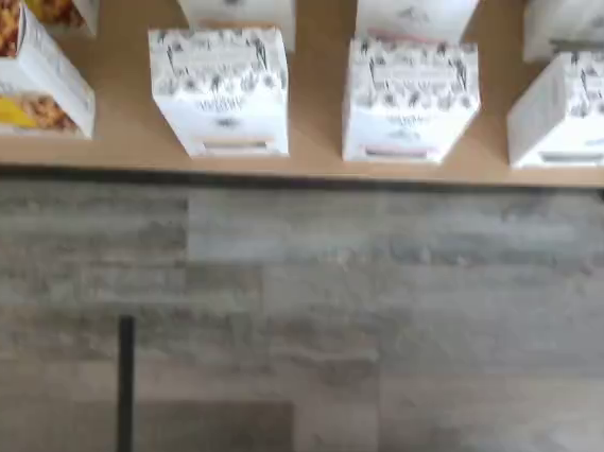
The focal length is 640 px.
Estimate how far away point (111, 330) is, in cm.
80.7
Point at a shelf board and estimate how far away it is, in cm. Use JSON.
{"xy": [135, 138], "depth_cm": 76.8}
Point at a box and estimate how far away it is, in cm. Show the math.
Position in the image: (220, 80)
Endpoints: (153, 94), (287, 91)
Size in pixels = √((287 − 153)² + (94 − 91)²) = 134 px
Physical size ≈ 12.2 cm
Distance = focal length × physical size ÷ size in pixels = 640 × 12.2 ÷ 134 = 58.3 cm
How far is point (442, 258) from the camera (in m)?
0.834
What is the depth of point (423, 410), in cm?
80.3
